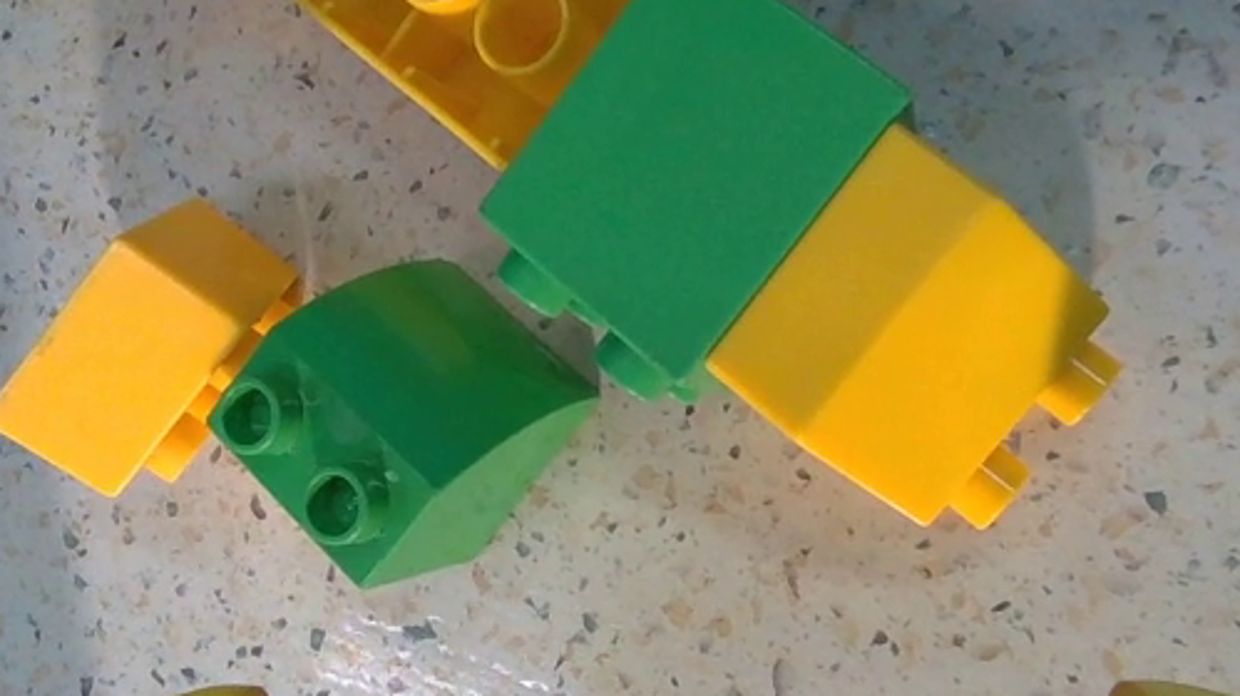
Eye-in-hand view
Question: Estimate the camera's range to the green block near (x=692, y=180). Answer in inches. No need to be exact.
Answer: 4

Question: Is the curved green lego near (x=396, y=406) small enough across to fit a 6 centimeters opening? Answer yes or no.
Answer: yes

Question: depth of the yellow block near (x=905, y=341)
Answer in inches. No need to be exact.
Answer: 4

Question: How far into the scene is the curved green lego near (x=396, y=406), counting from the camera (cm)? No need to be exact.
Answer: 12

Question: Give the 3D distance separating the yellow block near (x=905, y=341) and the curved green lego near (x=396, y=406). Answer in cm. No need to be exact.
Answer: 6

